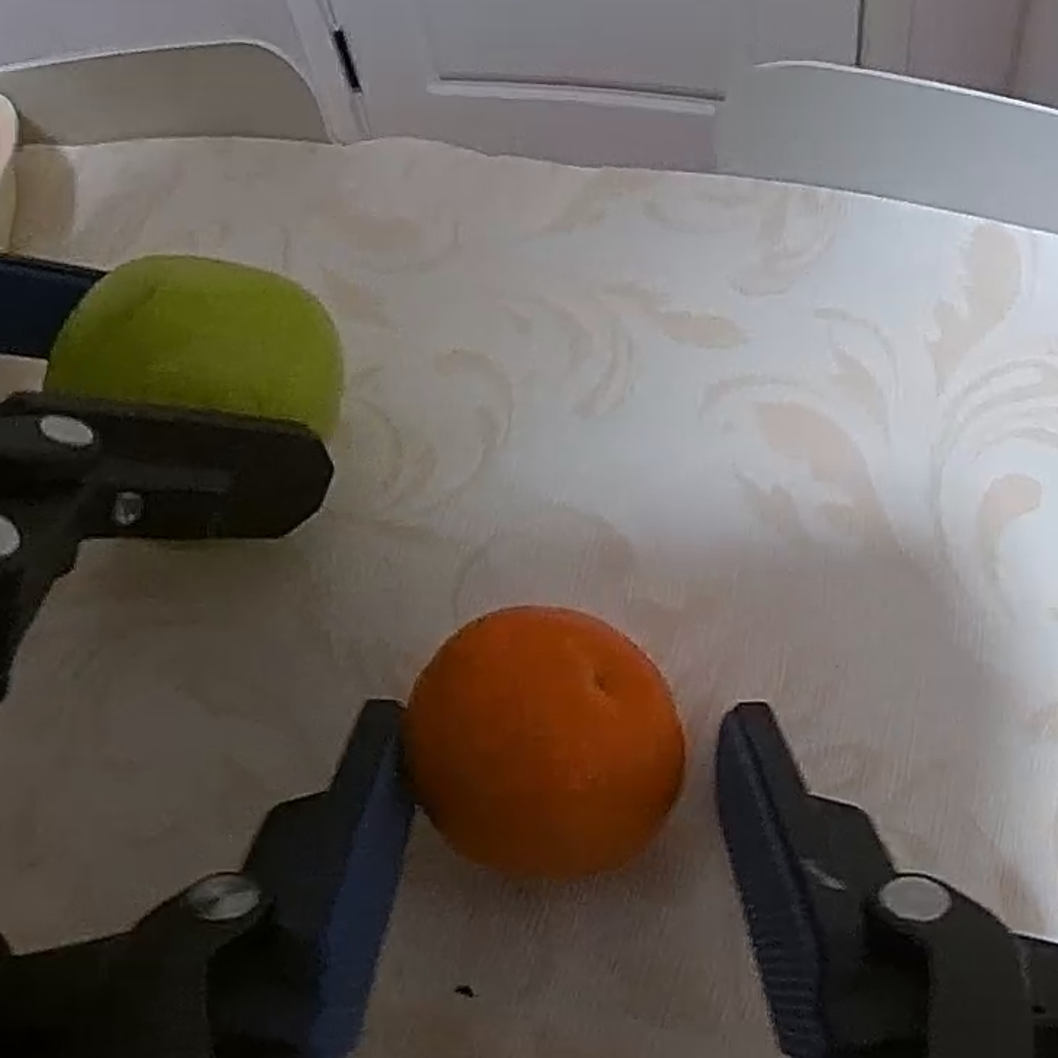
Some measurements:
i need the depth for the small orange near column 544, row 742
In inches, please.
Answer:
3.9in
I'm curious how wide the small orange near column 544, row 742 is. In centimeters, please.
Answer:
3.5cm
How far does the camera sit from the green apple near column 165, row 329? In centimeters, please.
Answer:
12.2cm
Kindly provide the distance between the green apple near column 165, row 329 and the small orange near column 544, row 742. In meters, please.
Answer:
0.081m
